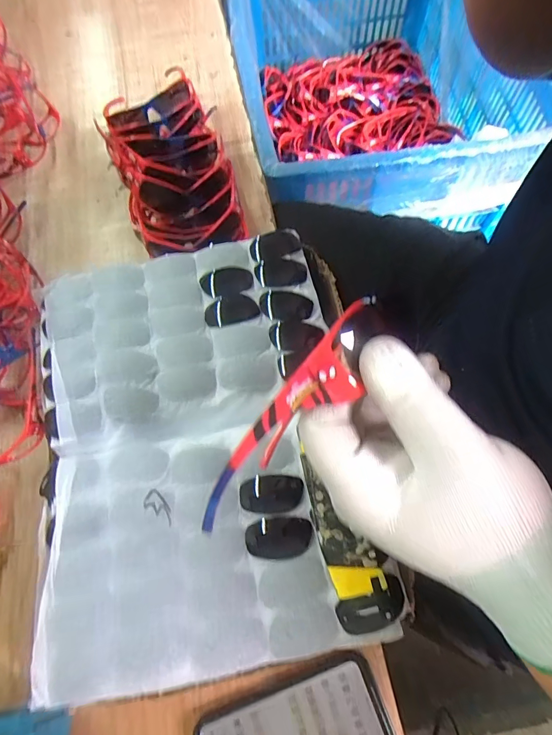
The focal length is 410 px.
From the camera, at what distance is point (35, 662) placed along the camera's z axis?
1.022ft

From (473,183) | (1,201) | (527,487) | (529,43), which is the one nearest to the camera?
(527,487)

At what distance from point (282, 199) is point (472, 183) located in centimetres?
31.4

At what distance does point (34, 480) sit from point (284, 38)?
1218 mm

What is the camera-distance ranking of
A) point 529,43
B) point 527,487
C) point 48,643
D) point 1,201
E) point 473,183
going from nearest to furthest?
point 527,487
point 529,43
point 48,643
point 1,201
point 473,183

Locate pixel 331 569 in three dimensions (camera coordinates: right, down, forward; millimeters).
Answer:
(42, 155, 314)

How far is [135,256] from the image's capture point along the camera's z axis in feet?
1.825

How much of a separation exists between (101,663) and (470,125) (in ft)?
3.644

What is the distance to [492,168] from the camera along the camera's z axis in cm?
63.3

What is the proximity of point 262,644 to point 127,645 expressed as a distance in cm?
10.3

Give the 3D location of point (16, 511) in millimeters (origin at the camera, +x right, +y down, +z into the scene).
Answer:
(-281, 156, 443)

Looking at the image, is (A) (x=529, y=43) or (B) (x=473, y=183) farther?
(B) (x=473, y=183)

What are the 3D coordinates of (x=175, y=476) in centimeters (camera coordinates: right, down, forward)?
(-9.0, 9.8, 36.8)

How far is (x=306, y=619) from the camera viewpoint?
322 mm

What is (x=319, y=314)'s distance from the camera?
16.71 inches

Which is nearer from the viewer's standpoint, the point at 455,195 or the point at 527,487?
the point at 527,487

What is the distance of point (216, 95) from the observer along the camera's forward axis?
0.646 m

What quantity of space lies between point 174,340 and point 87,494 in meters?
0.163

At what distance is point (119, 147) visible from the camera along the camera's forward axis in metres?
0.482

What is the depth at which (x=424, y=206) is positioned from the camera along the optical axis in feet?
2.259

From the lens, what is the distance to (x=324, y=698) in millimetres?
360

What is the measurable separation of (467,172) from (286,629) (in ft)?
2.202

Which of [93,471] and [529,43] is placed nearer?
[529,43]
